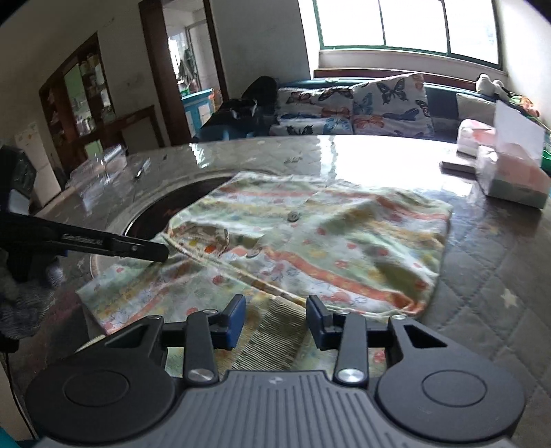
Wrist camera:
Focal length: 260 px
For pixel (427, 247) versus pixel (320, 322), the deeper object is pixel (427, 247).
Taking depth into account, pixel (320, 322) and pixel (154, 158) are 0.71 m apart.
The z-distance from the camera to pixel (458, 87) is 1.48 m.
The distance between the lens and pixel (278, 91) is 1.72 m.
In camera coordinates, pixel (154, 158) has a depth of 0.65 m.
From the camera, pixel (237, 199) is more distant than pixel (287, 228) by 0.09 m.
